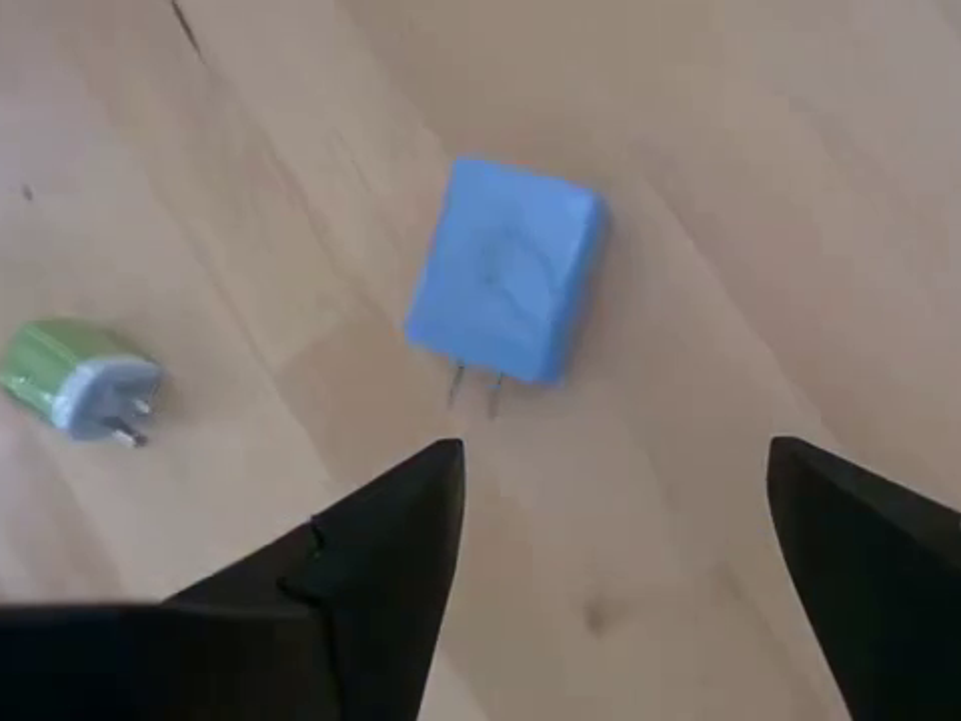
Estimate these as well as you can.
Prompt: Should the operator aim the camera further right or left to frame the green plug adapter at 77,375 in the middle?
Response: left

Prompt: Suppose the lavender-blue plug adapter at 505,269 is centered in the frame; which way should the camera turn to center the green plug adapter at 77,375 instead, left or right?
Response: left

